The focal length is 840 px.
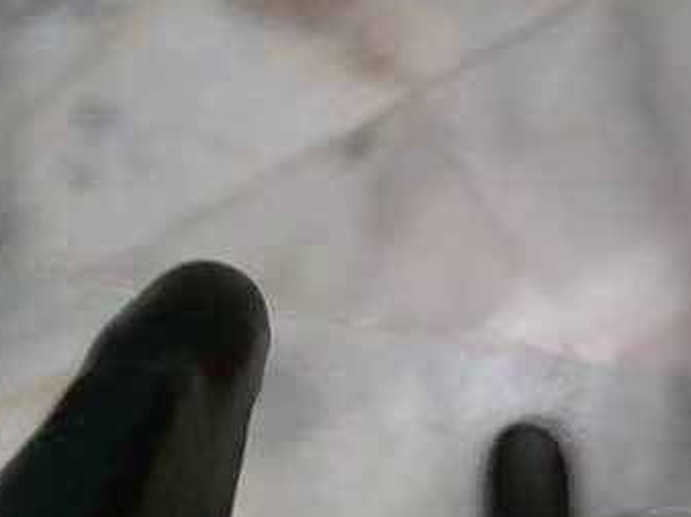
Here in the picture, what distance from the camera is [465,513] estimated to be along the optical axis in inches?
24.74

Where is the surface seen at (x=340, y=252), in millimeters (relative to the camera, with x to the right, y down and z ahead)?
(-2, -5, 682)

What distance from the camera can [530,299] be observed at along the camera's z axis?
655 millimetres

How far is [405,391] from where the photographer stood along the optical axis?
653 mm

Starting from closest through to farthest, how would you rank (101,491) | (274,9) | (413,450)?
(101,491)
(413,450)
(274,9)

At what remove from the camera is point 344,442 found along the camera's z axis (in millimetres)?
651

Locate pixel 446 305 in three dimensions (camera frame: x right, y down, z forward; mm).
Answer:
(82, 37, 663)

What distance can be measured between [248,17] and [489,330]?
349 mm

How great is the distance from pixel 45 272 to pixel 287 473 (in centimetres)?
25.7

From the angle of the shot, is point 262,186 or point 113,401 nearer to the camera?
point 113,401

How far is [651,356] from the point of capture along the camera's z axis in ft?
2.084

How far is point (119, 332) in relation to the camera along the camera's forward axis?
0.278ft

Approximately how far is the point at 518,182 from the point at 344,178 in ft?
0.472

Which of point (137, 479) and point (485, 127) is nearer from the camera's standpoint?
point (137, 479)

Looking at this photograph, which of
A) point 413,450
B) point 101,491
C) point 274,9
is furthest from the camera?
point 274,9

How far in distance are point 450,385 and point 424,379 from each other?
22 mm

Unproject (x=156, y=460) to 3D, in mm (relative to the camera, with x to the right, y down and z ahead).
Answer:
(-14, 16, 67)

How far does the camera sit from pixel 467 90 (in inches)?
27.91

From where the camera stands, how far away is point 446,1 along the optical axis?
0.742 m

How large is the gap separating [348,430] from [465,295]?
0.460 feet

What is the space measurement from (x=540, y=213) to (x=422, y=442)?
0.209 metres

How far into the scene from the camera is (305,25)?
0.743 metres

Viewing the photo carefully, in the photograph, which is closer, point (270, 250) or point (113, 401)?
point (113, 401)
